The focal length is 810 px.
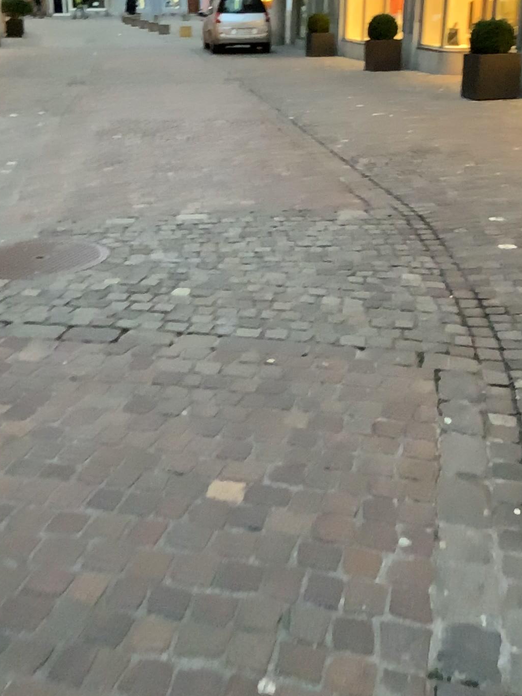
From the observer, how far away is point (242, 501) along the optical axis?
222 cm

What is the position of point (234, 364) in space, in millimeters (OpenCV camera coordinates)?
(-100, 61, 3047)

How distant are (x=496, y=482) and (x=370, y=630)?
2.41 ft

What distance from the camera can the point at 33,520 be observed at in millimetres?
2128

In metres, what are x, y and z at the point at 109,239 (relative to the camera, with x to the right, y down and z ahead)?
(-0.87, -0.62, 4.59)

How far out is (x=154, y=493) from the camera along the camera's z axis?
2248mm

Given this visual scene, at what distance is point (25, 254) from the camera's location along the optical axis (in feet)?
14.3

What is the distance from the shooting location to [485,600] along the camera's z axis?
1905 millimetres

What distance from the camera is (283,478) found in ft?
7.64

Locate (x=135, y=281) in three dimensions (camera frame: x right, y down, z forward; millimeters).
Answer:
(-613, -328, 3940)

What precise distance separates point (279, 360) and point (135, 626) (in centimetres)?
145

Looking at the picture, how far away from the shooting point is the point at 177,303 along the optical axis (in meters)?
3.65

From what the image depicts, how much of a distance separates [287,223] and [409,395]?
232 cm

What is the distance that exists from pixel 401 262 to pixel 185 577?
271cm

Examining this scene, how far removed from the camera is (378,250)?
446 cm

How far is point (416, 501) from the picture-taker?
7.38 ft

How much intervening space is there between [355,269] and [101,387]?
5.77ft
